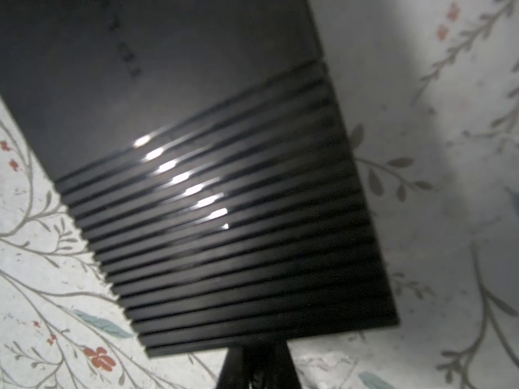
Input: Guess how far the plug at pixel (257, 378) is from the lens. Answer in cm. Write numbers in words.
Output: seven centimetres
